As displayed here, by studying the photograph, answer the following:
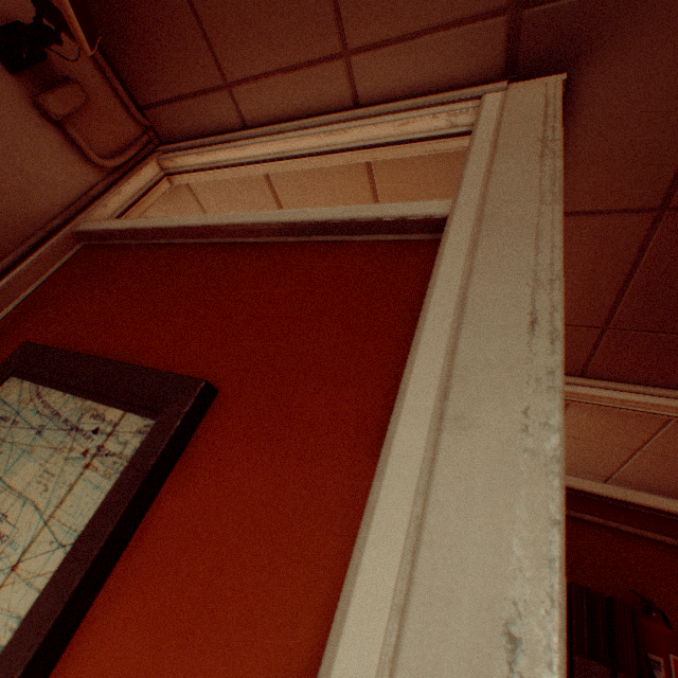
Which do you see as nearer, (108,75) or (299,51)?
(299,51)

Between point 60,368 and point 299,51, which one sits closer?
point 60,368

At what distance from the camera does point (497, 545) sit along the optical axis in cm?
38

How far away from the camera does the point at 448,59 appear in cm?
109

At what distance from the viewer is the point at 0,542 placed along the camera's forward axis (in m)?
0.61

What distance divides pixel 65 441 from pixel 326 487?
59 centimetres

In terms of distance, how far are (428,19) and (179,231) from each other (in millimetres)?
1030

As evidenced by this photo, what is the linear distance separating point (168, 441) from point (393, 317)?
1.64ft

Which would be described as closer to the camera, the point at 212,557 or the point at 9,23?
the point at 212,557

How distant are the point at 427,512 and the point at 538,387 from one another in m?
0.23

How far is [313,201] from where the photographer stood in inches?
67.7

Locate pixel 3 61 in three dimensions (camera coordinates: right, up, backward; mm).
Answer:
(-1199, 990, -1212)

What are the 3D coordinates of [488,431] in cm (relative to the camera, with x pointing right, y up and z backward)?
(20, -12, -45)

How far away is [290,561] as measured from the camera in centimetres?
49

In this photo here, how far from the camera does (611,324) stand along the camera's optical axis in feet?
5.57

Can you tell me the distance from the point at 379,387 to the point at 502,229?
16.0 inches

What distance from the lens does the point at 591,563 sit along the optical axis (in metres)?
1.62

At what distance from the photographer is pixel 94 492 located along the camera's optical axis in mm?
621

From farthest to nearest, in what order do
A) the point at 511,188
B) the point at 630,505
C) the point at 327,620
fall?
the point at 630,505 → the point at 511,188 → the point at 327,620

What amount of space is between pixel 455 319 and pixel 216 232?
86cm

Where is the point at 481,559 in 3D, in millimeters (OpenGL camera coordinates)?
(157, -243, -373)

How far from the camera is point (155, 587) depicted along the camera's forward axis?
0.52 metres

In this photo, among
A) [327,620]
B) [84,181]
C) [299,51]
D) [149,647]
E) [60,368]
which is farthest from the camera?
[84,181]
